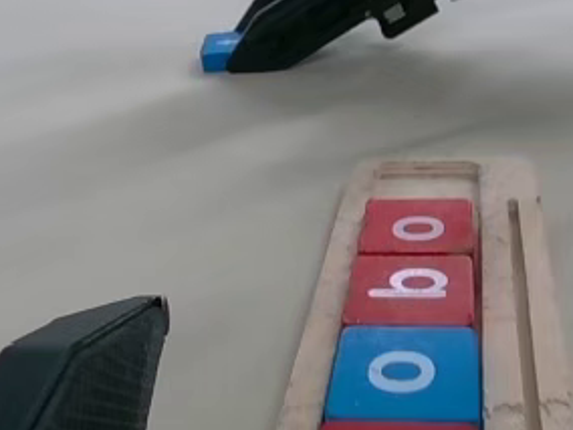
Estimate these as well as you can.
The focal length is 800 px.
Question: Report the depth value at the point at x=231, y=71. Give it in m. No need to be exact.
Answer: Depth: 0.36 m.

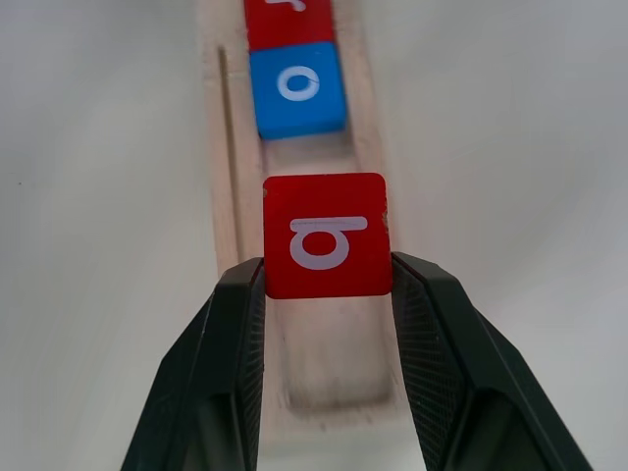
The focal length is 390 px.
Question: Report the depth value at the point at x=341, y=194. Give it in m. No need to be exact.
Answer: Depth: 0.10 m.

